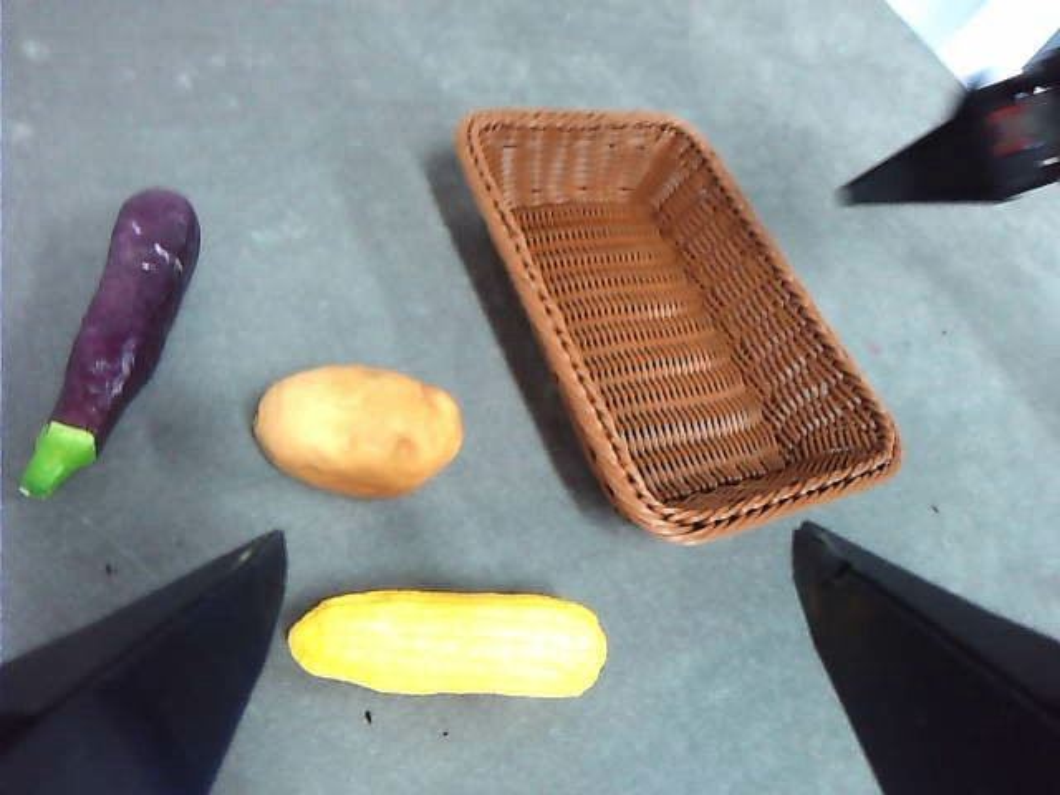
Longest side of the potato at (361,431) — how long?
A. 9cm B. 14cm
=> A
